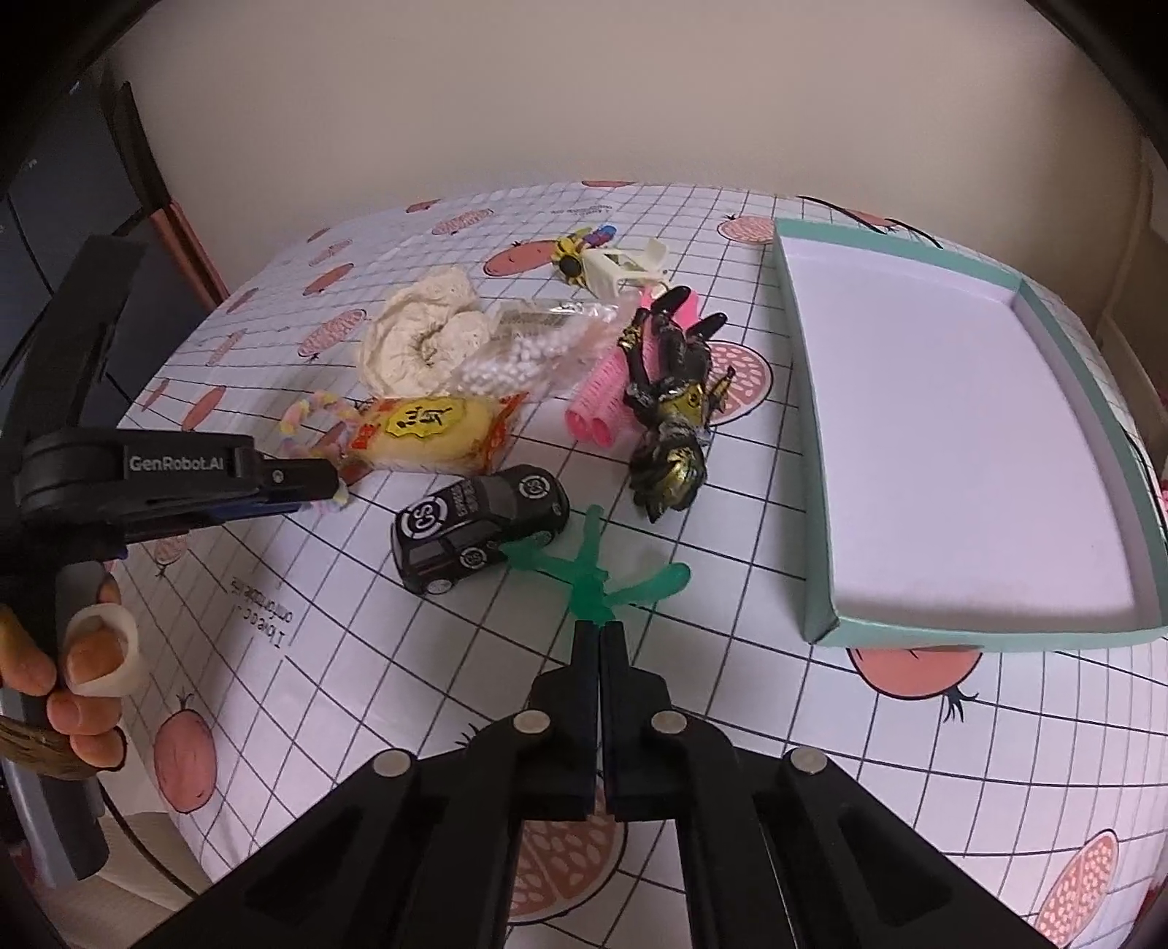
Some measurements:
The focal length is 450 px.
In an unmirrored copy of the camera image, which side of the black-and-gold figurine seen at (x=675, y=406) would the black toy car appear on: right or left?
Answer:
left
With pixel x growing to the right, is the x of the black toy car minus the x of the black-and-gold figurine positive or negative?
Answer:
negative
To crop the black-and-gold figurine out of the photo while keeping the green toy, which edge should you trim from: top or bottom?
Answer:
top
